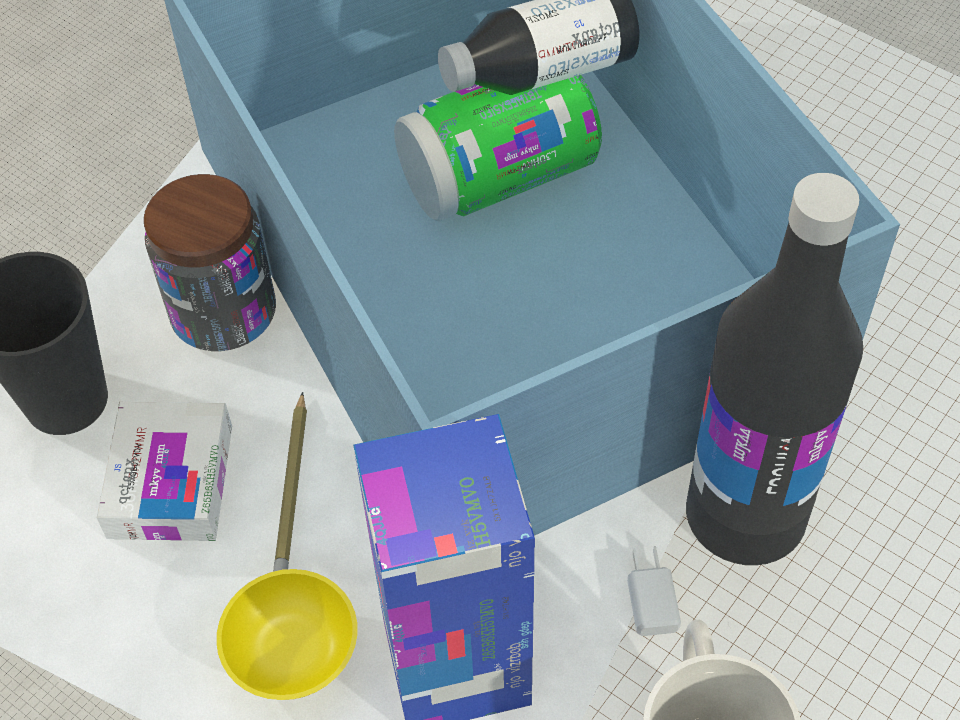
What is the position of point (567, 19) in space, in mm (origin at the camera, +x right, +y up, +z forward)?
(58, 225, 1007)

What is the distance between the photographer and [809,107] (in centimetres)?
114.9

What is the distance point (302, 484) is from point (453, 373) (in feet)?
0.41

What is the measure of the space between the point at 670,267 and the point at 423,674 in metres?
0.38

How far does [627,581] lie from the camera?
0.92 meters

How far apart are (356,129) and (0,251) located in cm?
95.7

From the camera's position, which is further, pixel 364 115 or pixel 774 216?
pixel 364 115

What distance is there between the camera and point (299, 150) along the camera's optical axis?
1131 millimetres

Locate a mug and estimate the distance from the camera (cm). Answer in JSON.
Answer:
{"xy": [717, 686], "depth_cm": 81.9}

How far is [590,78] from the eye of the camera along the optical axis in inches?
45.92

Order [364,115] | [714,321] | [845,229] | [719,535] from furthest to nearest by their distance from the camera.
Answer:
1. [364,115]
2. [719,535]
3. [714,321]
4. [845,229]

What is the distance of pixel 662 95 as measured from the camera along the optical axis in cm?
107.3

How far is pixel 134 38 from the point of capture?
2159 mm

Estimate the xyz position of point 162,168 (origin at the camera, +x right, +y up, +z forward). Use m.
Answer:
(-0.420, 0.253, 2.019)

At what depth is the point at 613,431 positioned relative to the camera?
0.89 m

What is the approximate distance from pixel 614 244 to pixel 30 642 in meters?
0.47

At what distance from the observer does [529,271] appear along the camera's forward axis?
3.486 ft

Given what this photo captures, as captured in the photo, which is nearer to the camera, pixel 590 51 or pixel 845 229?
pixel 845 229

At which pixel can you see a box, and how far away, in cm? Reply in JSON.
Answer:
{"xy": [452, 567], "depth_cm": 72.0}
